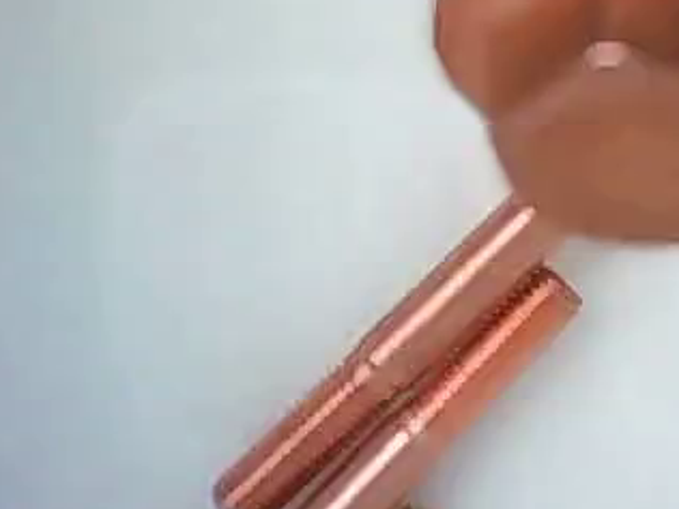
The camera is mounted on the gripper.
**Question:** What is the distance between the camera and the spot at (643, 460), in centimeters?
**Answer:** 29.0

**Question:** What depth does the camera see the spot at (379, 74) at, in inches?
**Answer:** 12.6

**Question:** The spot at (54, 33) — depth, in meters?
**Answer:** 0.347

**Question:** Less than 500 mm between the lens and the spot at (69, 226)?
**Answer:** Yep.

